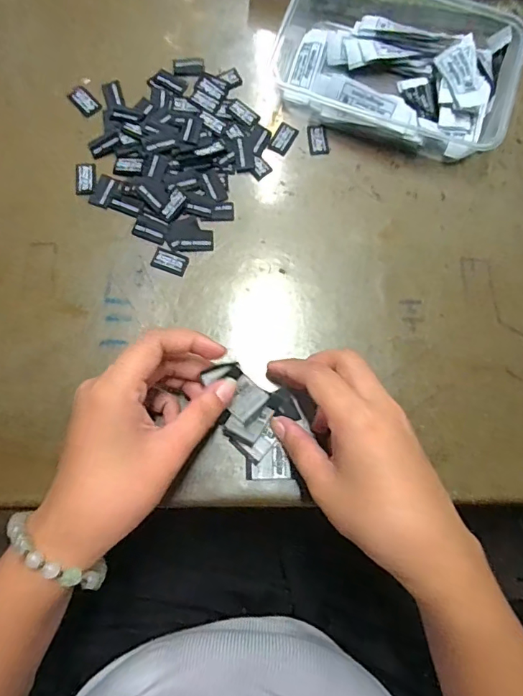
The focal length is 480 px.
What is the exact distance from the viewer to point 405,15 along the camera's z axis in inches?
15.22

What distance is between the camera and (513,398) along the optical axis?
32.2cm

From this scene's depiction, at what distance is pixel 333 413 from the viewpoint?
25.4cm

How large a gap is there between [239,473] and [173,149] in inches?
9.26

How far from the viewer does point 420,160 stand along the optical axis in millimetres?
363

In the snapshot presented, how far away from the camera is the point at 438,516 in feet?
0.777

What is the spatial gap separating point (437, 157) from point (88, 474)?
12.79 inches

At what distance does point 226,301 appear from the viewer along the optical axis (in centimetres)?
33.4

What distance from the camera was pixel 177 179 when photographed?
347 mm

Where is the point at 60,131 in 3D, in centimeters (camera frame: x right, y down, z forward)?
(-15.0, -16.2, 35.9)

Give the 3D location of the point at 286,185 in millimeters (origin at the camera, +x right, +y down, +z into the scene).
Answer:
(18, -121, 358)

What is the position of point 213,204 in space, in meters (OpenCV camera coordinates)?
(-0.035, -0.104, 0.349)

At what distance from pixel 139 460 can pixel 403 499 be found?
5.17 inches

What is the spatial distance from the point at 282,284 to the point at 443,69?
0.201 metres

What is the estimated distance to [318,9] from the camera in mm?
390

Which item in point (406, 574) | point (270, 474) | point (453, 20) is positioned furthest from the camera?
point (453, 20)

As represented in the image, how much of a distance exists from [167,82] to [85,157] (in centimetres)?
8.6

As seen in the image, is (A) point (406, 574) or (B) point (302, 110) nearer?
(A) point (406, 574)

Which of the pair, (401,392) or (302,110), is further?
(302,110)

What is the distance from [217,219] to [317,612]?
0.318m

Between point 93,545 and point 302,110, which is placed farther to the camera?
point 302,110

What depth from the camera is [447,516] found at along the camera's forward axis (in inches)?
9.49

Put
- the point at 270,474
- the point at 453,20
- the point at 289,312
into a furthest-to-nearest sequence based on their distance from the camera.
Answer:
1. the point at 453,20
2. the point at 289,312
3. the point at 270,474
